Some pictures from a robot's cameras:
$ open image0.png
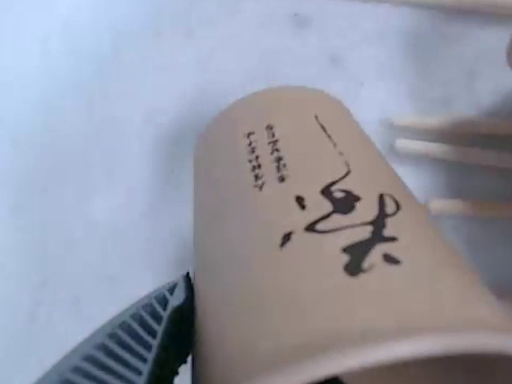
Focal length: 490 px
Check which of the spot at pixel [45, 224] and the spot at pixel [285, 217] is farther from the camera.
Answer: The spot at pixel [45, 224].
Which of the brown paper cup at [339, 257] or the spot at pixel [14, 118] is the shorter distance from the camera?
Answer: The brown paper cup at [339, 257].
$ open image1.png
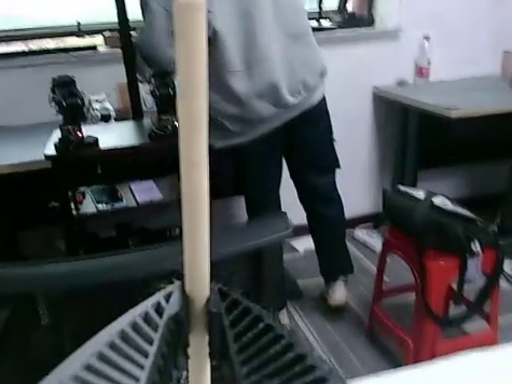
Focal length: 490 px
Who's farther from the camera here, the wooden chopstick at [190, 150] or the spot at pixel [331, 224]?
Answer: The spot at pixel [331, 224].
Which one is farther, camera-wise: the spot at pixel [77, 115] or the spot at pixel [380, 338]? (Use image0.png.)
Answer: The spot at pixel [77, 115].
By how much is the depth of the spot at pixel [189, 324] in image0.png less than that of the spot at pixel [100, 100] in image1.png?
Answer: 68.7 in.
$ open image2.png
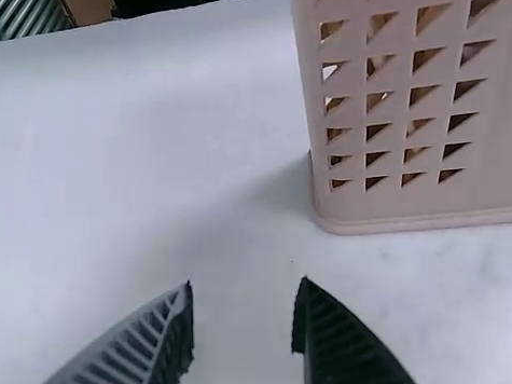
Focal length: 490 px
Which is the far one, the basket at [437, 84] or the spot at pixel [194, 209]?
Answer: The spot at pixel [194, 209].
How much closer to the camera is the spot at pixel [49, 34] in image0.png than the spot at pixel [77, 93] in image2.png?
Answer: 5.9 in.
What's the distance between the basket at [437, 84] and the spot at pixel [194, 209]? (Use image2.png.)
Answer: 5.5 in.
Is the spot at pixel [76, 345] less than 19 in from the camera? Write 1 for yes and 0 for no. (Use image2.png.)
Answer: 1
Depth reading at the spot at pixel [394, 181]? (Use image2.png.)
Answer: 8.5 in.
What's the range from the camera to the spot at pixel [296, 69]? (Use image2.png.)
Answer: 13.2 in.
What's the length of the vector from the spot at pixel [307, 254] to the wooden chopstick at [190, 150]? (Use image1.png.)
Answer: 97.6 in.
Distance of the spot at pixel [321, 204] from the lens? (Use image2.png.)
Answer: 9.4 in.
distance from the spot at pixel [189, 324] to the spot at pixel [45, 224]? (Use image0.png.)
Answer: 4.4 in.
